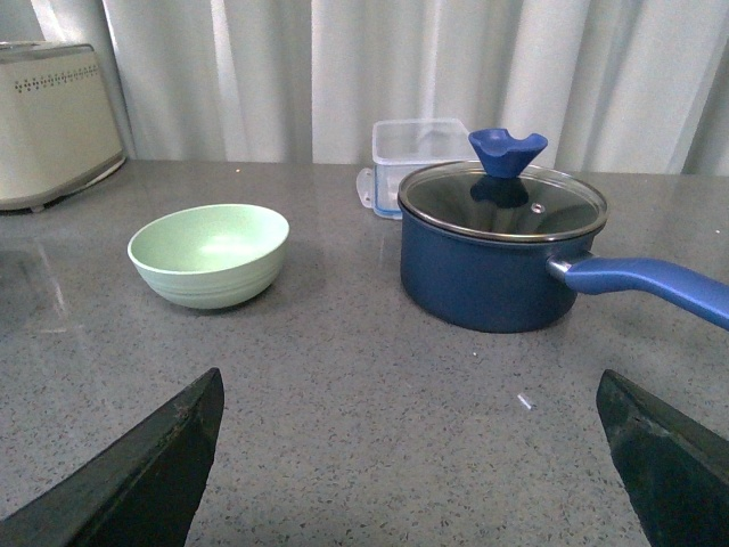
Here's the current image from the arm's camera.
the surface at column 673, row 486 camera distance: 7.9 cm.
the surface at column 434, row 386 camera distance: 31.6 cm.
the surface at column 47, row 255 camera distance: 48.3 cm.
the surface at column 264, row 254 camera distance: 36.2 cm.
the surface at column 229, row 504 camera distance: 24.2 cm.
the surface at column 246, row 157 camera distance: 77.0 cm.
